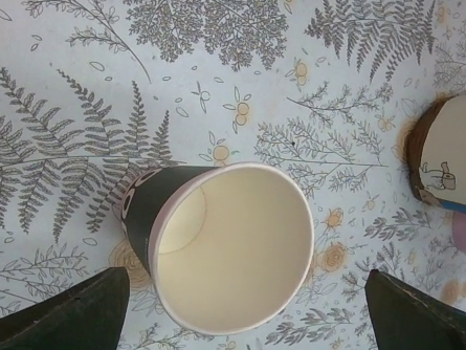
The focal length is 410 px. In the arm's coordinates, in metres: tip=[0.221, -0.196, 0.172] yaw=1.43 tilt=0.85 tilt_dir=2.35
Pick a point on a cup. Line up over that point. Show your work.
Cup: at (221, 236)
Where the gripper would land: (119, 211)
Error right in the image ≈ 0.060 m
Error up in the image ≈ -0.019 m
Image right, in the arm's axes = (cos(yaw), sin(yaw)) = (cos(1.43), sin(1.43)) = (0.140, 0.990)
Image up, in the arm's axes = (-sin(yaw), cos(yaw)) = (-0.990, 0.140)
Move = error right · image right + error up · image up = 0.060 · (0.140, 0.990) + (-0.019) · (-0.990, 0.140) = (0.027, 0.057) m
New position = tip + move = (0.221, -0.196) + (0.027, 0.057) = (0.248, -0.139) m
Distance to move = √(0.027² + 0.057²) = 0.063 m
Lined up before the move (within 0.02 m)? 0.063 ≥ 0.02, so no
